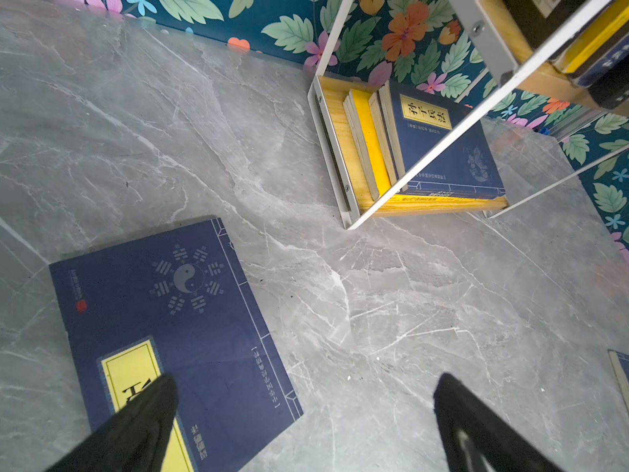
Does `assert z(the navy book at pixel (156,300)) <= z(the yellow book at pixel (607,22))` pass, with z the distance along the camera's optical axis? no
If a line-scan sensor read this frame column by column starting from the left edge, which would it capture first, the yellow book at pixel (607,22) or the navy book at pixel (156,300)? the navy book
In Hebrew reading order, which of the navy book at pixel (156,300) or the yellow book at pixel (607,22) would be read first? the yellow book
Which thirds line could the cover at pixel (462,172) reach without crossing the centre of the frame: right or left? right
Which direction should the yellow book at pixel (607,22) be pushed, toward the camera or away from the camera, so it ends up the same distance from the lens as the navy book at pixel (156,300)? away from the camera
